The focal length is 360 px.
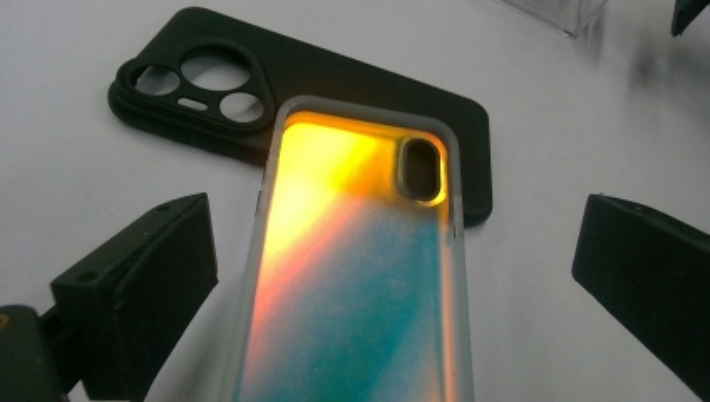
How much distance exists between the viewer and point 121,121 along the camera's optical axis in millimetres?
145

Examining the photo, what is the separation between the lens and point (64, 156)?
13.2 centimetres

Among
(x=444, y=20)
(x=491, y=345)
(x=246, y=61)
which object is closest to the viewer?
(x=491, y=345)

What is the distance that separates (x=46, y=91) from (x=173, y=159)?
0.195ft

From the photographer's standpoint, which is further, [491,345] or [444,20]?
[444,20]

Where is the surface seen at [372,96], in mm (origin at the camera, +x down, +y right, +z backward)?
(-51, 8, -175)

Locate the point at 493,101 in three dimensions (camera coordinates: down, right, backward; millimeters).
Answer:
(-59, 81, -213)

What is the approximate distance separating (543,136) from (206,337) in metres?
0.20

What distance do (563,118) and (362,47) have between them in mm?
130

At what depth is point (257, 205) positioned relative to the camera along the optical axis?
13.8 centimetres

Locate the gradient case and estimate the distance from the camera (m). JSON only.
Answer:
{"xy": [360, 277], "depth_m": 0.130}

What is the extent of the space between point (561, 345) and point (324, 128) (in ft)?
0.42

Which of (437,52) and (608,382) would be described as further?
(437,52)

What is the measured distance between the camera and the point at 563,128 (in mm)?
216

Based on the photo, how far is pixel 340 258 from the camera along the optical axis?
0.13 m

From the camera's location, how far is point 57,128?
137 mm

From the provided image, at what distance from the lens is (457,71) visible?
0.723ft

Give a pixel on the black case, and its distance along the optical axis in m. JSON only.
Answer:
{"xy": [335, 84], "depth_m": 0.173}

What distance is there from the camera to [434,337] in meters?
0.13
